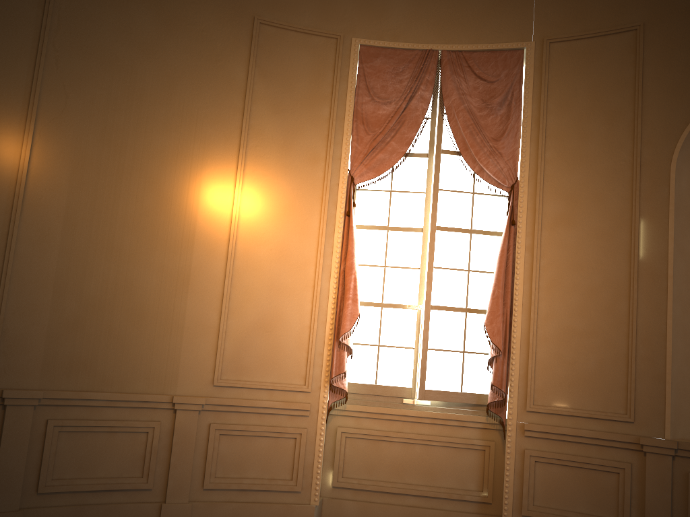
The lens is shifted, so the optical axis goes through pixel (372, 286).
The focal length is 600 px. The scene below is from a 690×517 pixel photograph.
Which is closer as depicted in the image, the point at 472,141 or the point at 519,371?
the point at 519,371

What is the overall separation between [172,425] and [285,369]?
0.86 metres

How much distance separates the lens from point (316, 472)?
14.2ft

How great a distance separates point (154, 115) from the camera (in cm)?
423

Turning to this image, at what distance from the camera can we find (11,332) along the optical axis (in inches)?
144

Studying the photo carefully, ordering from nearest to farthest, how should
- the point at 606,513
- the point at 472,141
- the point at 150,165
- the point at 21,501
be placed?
the point at 21,501, the point at 606,513, the point at 150,165, the point at 472,141

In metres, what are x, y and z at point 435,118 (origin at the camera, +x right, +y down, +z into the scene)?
(0.51, -1.36, 4.87)

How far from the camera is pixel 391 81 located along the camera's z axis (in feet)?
15.5

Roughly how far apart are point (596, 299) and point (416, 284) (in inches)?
52.8

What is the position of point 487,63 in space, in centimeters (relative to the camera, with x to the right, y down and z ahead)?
(90, -175, 470)

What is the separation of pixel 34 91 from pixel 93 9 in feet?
2.43

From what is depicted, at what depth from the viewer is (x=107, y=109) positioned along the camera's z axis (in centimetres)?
406

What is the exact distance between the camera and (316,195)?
4.58 meters

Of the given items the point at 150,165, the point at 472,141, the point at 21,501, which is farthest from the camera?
the point at 472,141

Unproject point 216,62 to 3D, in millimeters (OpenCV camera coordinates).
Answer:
(-1164, -1667, 4460)

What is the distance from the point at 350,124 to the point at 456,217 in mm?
1100

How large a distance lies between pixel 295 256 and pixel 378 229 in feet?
2.42

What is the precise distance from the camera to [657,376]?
3.89 m

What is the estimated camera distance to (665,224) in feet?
13.1

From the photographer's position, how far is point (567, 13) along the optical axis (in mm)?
4548

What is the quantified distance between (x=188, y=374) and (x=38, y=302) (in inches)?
41.4

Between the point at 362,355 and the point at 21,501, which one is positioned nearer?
the point at 21,501

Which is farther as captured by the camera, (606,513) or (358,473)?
(358,473)
